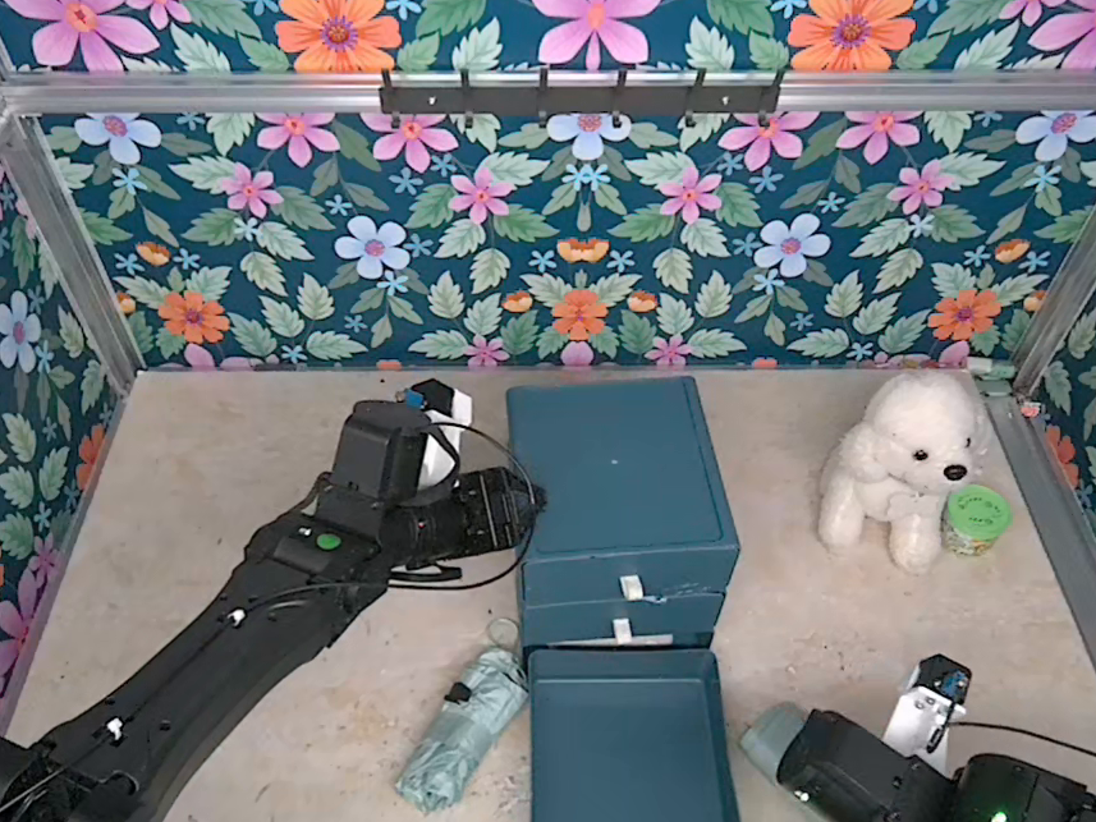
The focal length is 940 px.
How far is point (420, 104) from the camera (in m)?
0.935
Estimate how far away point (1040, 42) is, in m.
0.928
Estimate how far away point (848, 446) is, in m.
0.969
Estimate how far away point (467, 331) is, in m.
1.215
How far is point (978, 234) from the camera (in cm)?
110.7
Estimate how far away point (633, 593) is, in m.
0.800
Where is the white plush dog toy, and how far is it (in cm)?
(922, 436), 92.5 cm
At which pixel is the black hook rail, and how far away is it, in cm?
(622, 101), 93.6 cm
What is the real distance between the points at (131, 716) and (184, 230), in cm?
76.8
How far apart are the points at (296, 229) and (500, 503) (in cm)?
52.2
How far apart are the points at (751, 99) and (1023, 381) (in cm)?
59.4
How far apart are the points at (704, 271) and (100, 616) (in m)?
0.797
